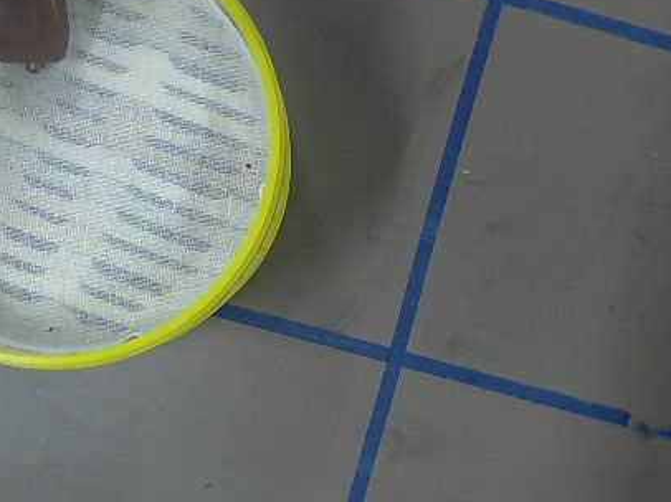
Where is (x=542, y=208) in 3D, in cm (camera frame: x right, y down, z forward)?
(13.0, -2.6, 47.7)

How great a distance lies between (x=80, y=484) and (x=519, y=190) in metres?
0.329

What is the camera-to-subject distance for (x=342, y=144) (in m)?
0.476

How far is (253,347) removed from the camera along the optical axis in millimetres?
475

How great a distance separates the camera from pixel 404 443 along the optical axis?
1.558 feet

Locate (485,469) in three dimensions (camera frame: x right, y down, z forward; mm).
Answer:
(94, 137, 475)

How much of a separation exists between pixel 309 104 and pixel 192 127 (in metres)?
0.108

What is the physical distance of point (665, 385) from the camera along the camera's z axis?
47.5 cm

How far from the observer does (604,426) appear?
1.559 ft

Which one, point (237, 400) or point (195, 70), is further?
point (237, 400)

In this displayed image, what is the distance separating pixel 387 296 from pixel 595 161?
0.156m

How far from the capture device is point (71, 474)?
18.65 inches

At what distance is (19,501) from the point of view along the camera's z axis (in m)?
0.474

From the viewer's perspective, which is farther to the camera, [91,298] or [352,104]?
[352,104]

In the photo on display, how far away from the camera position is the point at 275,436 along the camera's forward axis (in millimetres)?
475

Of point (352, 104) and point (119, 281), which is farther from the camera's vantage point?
point (352, 104)

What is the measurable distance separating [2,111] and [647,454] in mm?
424

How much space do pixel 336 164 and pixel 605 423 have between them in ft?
0.770

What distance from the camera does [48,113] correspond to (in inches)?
15.37

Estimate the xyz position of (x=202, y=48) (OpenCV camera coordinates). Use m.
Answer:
(-0.067, -0.102, 0.387)

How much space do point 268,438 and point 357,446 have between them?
0.056m
